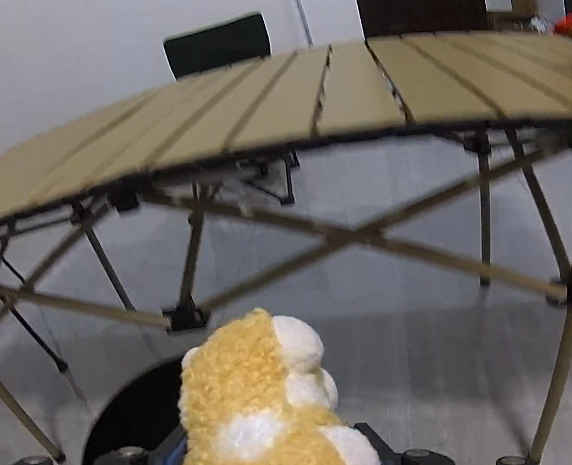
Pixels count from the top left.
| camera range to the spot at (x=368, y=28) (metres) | 3.8 |
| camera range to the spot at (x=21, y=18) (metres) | 1.8 |
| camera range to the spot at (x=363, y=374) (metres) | 0.7 |
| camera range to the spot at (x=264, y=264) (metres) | 1.1 |
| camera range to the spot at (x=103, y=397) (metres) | 0.8 |
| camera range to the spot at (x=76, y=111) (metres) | 2.1 |
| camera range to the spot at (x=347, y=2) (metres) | 1.7 |
